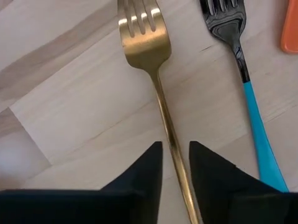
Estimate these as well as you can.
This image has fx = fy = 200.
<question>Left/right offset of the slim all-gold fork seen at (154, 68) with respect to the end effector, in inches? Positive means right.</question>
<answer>-0.4</answer>
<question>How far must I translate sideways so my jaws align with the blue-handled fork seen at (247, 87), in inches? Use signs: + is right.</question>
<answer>1.7</answer>
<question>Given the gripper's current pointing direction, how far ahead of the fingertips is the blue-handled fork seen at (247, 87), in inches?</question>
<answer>0.6</answer>
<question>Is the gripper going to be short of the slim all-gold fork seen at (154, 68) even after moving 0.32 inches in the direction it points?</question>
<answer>Yes</answer>
